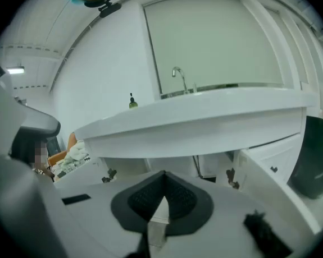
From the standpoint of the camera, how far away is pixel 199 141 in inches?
7.39

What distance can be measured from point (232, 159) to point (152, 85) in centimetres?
73.4

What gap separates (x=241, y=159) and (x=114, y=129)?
341mm

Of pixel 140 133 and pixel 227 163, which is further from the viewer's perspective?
pixel 227 163

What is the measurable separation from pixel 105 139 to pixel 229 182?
45.7cm

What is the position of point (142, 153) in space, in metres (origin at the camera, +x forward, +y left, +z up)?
(0.241, 0.055, -0.071)

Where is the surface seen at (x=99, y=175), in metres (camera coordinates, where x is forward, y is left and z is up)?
(0.310, 0.285, -0.208)

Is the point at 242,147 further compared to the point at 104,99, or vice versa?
the point at 104,99

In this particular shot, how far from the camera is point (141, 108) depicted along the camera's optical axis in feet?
0.55

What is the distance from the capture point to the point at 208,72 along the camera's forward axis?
0.63m

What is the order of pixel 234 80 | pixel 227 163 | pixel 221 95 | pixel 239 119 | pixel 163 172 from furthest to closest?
pixel 234 80, pixel 227 163, pixel 239 119, pixel 221 95, pixel 163 172

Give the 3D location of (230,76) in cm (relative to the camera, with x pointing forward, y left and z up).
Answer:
(57.2, -63.8, 50.4)

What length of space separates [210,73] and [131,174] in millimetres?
1080

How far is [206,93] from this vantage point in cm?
12.9

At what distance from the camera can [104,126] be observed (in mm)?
209

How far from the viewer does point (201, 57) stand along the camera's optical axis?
60.9 cm

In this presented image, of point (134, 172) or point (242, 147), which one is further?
point (134, 172)

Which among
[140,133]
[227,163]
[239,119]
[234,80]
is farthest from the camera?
[234,80]

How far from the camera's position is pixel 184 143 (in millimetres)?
200

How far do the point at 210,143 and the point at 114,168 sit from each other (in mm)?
500

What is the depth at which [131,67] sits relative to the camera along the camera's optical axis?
25.90 inches

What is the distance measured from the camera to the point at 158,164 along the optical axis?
82.4 centimetres

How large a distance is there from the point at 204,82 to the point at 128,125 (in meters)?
0.79
